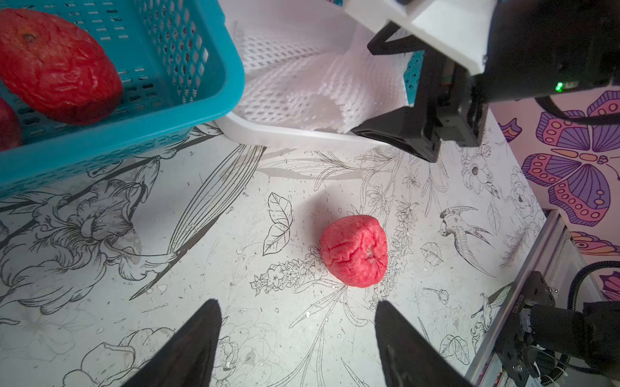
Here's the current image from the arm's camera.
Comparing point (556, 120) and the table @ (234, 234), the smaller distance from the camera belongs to the table @ (234, 234).
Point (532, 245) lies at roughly 45.2 cm from the camera.
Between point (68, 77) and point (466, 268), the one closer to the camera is point (68, 77).
